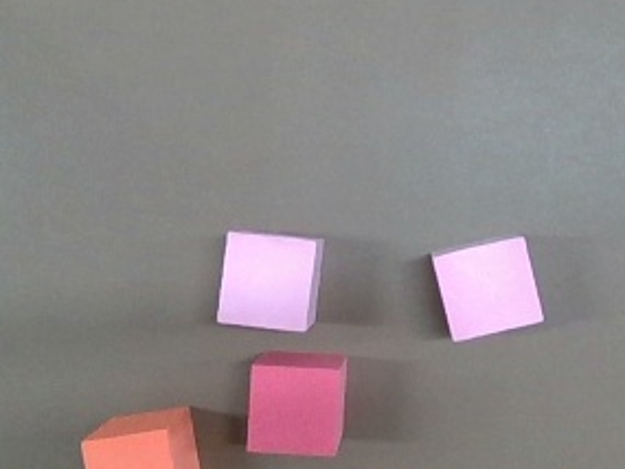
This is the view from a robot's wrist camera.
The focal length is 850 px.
Would a person facing the camera see the orange block @ (x=141, y=459) to the left of the light pink block @ (x=487, y=279)?
[a] no
[b] yes
[a]
Which side edge, left or right, would the orange block @ (x=141, y=459) leave the frame through if it took the longest horizontal path out?
[a] right
[b] left
[a]
